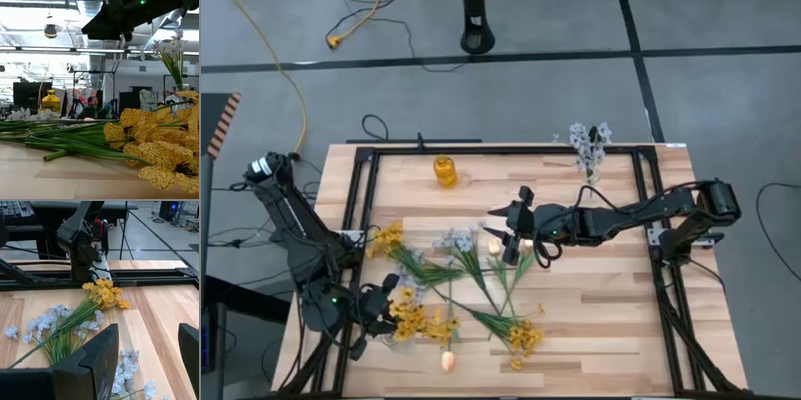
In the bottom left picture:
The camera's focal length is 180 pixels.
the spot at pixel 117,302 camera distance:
460 millimetres
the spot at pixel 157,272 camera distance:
578 millimetres
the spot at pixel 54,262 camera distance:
620 millimetres
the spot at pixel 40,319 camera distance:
396 millimetres
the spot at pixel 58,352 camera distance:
341 millimetres
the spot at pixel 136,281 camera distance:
535 millimetres
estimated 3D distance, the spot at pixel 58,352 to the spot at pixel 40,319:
90 millimetres
